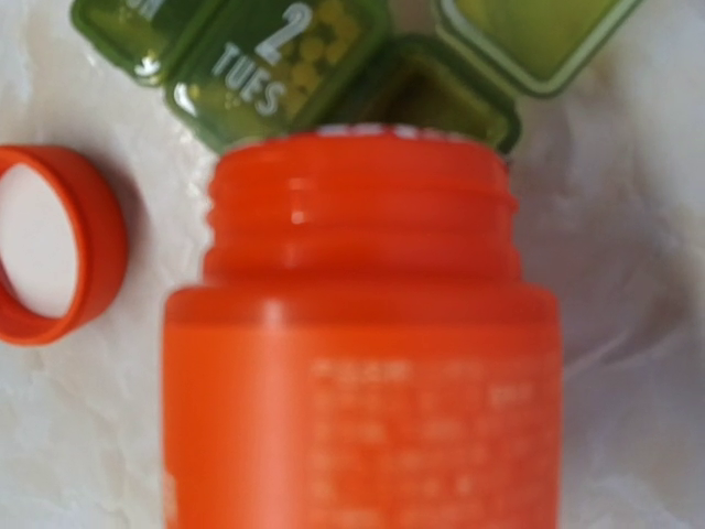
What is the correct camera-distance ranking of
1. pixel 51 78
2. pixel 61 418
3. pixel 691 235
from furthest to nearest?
pixel 61 418, pixel 51 78, pixel 691 235

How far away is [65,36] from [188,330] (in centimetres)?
11.2

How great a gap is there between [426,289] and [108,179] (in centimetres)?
11.1

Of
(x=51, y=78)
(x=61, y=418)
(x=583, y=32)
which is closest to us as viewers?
(x=583, y=32)

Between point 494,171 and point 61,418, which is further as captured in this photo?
point 61,418

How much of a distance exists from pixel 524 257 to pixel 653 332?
0.04 metres

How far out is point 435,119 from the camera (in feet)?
0.32

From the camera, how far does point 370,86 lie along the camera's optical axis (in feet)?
0.32

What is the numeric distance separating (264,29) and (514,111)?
47 millimetres

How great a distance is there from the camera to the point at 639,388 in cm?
12.0

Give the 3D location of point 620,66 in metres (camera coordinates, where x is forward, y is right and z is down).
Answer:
(0.107, 0.057, -0.041)

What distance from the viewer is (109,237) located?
0.429 feet

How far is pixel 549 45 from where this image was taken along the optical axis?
0.295 ft

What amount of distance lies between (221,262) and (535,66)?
0.06m

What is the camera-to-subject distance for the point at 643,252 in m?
0.11

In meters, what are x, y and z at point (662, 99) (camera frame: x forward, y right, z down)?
(0.106, 0.066, -0.035)

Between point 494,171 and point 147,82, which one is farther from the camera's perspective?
point 147,82

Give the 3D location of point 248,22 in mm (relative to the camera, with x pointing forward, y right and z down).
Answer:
(96, -18, -44)

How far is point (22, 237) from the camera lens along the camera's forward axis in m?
0.14

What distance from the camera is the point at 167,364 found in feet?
0.20

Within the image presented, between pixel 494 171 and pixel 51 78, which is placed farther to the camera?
pixel 51 78

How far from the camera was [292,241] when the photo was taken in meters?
0.06
